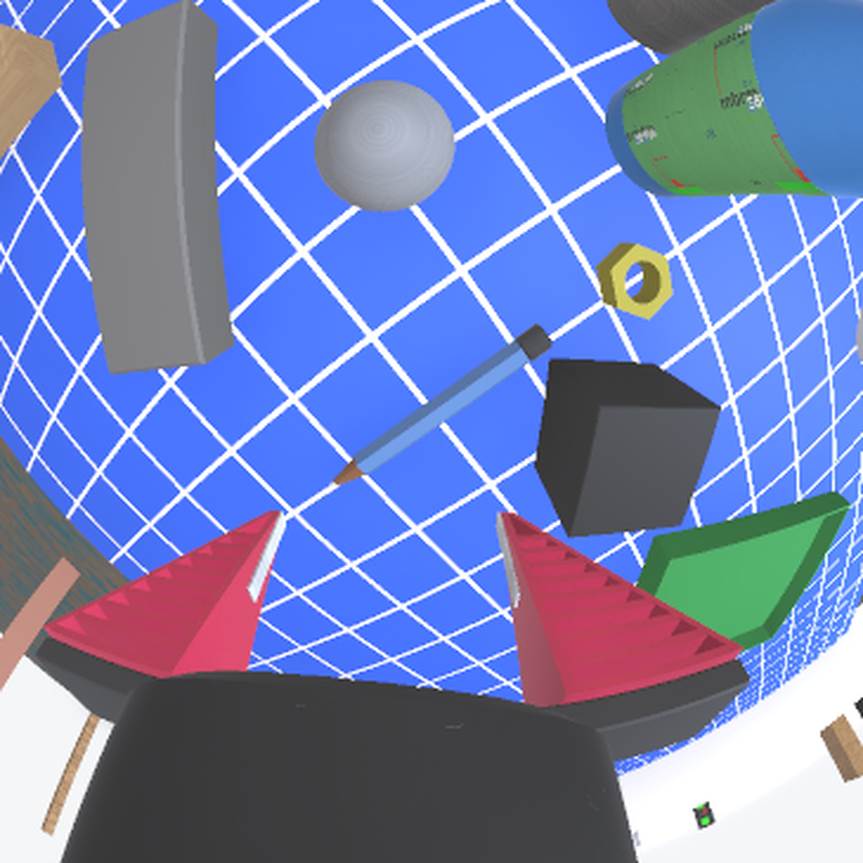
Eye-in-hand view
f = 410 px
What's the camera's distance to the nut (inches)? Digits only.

5.5

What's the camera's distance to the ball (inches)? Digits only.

3.6

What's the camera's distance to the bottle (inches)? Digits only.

2.3

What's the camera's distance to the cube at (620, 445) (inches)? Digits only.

4.6

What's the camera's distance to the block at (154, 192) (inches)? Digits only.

4.0

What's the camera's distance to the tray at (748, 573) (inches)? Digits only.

8.6

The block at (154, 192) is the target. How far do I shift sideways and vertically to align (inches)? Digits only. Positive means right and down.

[-3.1, -3.7]

